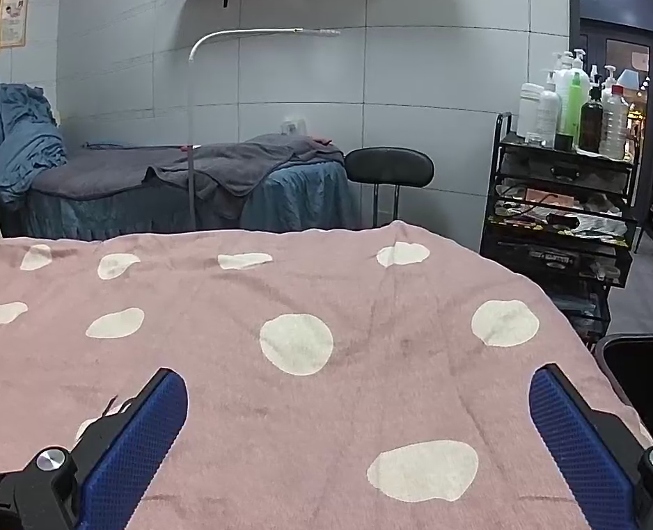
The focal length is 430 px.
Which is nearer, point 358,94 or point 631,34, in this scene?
point 358,94

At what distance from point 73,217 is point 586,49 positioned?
15.087 ft

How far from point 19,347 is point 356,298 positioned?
1.238 ft

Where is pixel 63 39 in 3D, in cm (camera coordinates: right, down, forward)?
(-188.0, -153.5, 227.1)

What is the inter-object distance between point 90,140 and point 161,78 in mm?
814

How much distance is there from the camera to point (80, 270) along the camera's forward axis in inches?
22.02

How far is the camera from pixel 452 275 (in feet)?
1.49

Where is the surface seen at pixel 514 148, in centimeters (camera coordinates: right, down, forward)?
(43.5, -27.0, 90.0)

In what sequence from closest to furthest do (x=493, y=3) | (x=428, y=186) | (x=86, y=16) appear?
(x=493, y=3) < (x=428, y=186) < (x=86, y=16)

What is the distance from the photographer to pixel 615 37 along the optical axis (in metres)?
3.19

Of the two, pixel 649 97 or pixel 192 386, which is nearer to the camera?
pixel 192 386

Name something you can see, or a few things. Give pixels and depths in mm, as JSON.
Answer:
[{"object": "black stool", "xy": [389, 169], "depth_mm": 1430}, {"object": "pink spotted bed", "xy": [288, 409], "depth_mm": 311}, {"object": "blue-covered massage bed", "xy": [299, 197], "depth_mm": 1219}]

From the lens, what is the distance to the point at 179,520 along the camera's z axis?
188 mm

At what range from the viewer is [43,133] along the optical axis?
166.5cm

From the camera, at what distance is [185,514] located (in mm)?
192

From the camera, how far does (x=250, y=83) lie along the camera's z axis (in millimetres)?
1716

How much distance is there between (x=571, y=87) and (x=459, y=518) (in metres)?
1.09

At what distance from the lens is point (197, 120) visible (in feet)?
6.27
